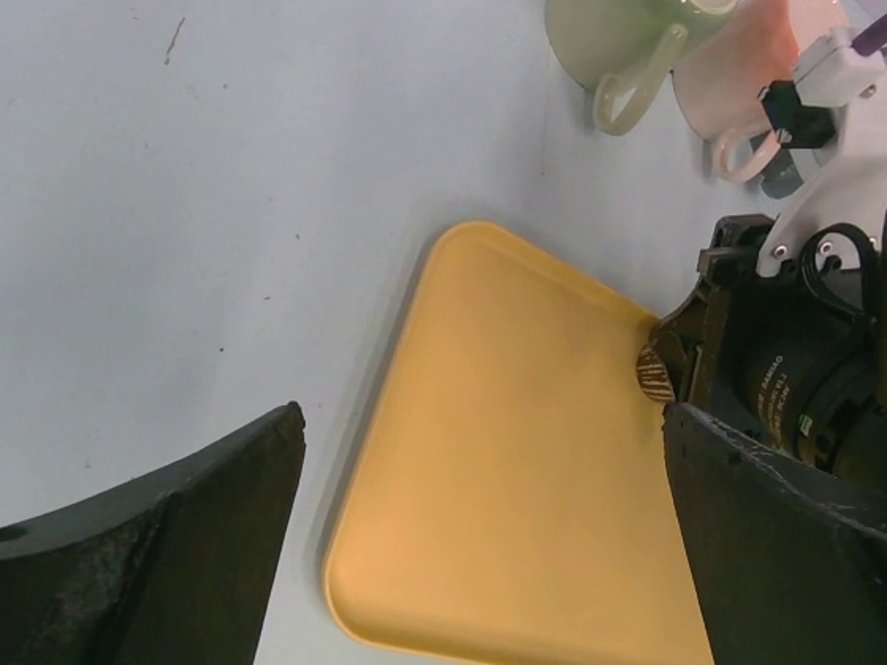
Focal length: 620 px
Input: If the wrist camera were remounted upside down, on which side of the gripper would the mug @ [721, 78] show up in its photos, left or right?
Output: left
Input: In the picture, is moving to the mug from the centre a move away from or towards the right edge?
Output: towards
